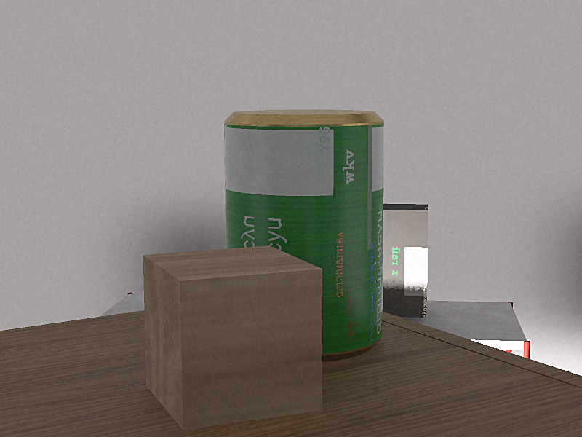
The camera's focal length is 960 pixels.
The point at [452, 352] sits 44.5 cm from the camera.
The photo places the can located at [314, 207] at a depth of 41.6 cm.
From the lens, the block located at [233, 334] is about 35.0 cm away.
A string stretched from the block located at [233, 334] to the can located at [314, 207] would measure 8.7 cm.
